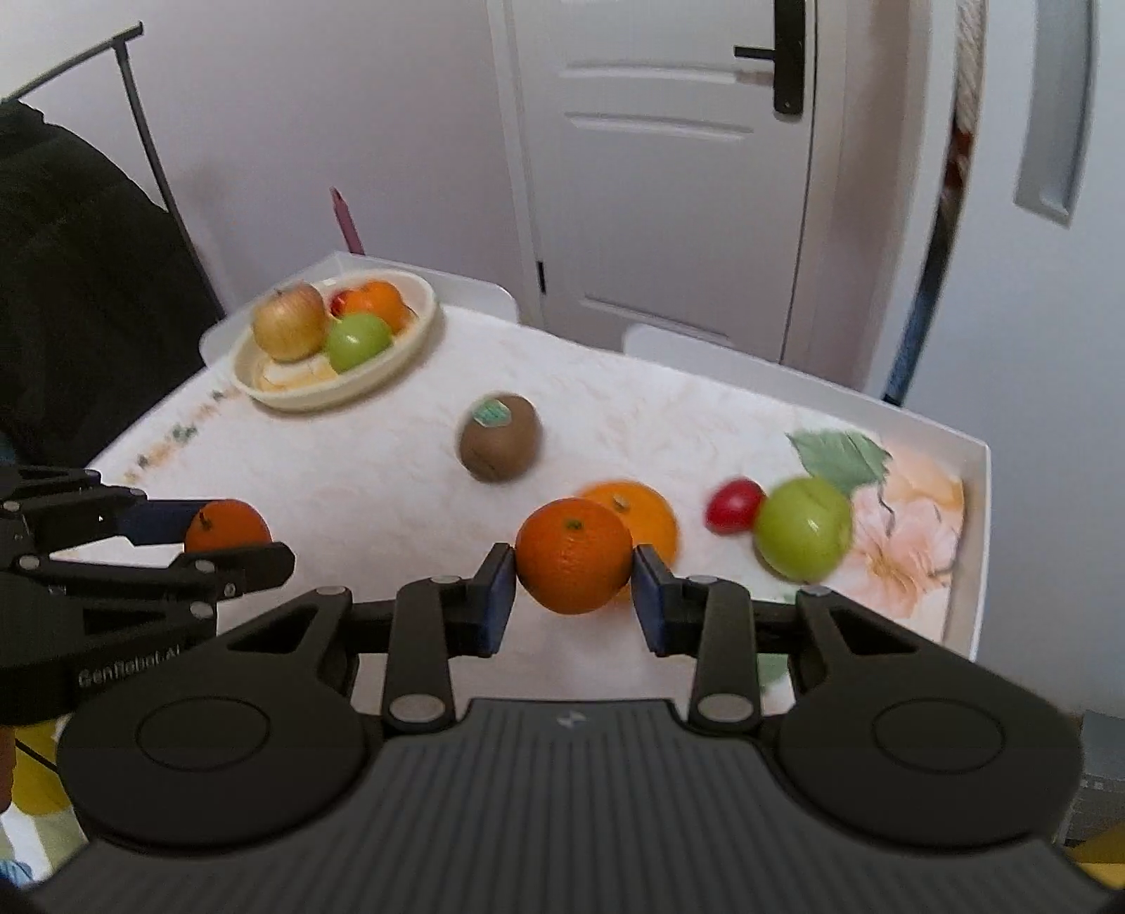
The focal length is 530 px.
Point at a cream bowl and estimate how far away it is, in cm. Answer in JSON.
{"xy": [415, 338], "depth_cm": 40.1}
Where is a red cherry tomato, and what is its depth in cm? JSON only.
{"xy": [733, 505], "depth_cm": 26.9}
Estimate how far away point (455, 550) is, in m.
0.287
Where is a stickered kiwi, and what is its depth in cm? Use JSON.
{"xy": [500, 438], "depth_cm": 30.5}
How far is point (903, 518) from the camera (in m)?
0.268
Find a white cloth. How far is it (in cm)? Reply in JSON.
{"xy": [394, 486], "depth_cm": 32.5}
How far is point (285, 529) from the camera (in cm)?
30.3
